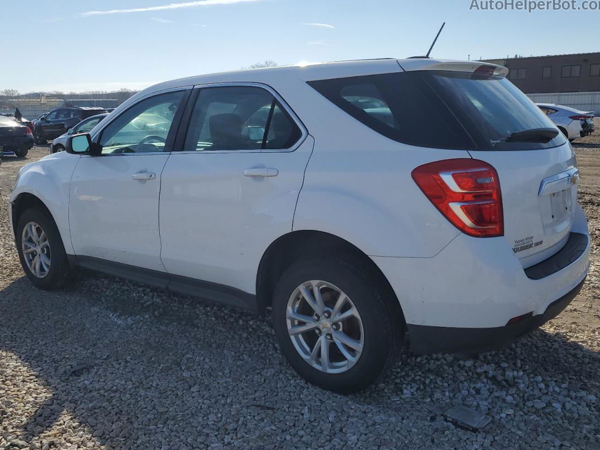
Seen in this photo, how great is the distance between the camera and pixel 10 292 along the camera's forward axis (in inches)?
213

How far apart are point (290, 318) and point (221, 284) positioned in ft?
2.06

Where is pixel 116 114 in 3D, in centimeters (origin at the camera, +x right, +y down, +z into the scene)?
(-149, -90, 464)

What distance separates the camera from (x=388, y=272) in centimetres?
300

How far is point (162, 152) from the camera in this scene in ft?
13.7

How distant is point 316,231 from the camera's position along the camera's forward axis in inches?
129

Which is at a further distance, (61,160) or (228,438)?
(61,160)

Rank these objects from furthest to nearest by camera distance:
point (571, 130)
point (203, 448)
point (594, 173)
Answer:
point (571, 130)
point (594, 173)
point (203, 448)

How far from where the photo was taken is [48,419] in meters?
3.17

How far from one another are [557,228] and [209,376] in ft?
7.56

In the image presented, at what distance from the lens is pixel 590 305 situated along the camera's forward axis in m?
4.73

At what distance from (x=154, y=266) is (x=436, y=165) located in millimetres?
2362

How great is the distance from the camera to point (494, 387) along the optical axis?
348 cm

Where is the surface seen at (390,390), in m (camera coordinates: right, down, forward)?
(0.55, 1.00, 3.47)

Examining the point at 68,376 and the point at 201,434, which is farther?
the point at 68,376

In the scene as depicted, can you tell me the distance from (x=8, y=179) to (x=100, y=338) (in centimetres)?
1220

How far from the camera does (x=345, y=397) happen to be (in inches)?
133

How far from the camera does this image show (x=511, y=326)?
292cm

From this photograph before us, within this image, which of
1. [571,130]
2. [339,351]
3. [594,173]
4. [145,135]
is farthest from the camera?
[571,130]

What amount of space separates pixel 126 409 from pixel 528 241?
7.92ft

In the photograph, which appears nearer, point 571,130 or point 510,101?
point 510,101

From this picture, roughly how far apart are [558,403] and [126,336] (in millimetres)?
2994

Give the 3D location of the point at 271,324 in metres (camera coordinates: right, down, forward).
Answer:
(-0.23, 0.79, 4.55)
